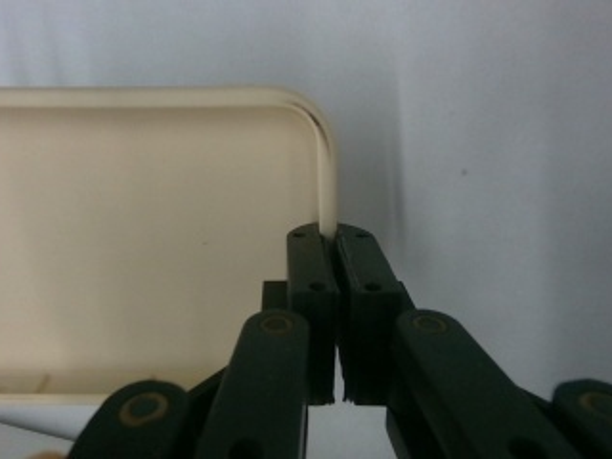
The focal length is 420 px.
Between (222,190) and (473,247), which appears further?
(473,247)

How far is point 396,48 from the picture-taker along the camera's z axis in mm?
121

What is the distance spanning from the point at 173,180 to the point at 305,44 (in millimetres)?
63

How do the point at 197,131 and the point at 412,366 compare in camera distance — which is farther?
the point at 197,131

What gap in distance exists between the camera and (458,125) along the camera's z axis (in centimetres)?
12.0

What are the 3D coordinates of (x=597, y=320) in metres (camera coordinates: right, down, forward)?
(0.083, 0.026, 0.120)

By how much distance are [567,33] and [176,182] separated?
106 millimetres

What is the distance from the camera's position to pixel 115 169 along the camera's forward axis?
0.322 ft

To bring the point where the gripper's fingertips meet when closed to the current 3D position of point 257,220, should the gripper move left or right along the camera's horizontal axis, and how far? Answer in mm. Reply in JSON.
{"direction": "left", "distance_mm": 18}

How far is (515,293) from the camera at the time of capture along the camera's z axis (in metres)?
0.12

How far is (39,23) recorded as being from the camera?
6.33 inches

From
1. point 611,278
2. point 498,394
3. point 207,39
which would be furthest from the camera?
point 207,39

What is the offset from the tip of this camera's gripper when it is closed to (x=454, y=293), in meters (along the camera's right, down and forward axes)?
(0.040, 0.012, 0.017)

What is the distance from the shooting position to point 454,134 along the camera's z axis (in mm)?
121

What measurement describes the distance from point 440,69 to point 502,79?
0.054ft

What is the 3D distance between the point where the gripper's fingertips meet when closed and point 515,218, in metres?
0.06

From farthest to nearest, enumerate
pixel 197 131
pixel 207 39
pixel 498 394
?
pixel 207 39
pixel 197 131
pixel 498 394

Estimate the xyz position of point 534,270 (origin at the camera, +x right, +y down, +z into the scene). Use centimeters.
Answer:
(6.6, 1.2, 12.2)

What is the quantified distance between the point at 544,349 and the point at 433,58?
92 mm

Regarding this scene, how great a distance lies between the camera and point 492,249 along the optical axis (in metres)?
0.12

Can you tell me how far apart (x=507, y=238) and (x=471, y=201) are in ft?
0.05

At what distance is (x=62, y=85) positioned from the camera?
0.16m

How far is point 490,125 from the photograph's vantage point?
4.63 inches

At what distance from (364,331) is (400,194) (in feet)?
0.22

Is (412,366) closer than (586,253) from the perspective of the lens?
Yes

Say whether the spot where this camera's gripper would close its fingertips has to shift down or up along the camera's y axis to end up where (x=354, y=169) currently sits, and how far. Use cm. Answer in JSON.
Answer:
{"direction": "up", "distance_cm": 2.7}

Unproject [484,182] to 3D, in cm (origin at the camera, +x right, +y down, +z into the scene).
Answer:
(5.2, -1.4, 12.1)
